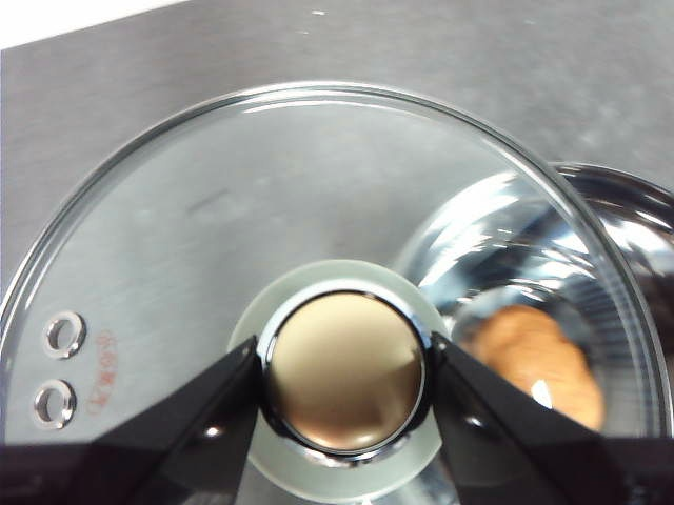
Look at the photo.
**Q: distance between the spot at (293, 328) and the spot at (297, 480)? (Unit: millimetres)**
38

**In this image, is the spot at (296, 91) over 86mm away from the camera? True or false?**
True.

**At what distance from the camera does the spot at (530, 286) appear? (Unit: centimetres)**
30.5

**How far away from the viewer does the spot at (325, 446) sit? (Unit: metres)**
0.108

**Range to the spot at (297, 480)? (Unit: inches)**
4.6

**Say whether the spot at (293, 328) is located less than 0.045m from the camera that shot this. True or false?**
False.

